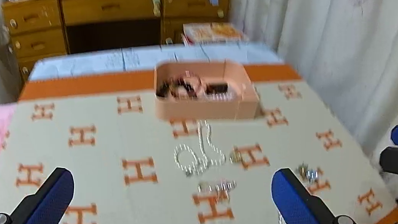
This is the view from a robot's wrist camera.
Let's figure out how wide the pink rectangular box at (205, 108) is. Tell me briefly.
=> The true width of the pink rectangular box at (205, 108) is 18.5 cm.
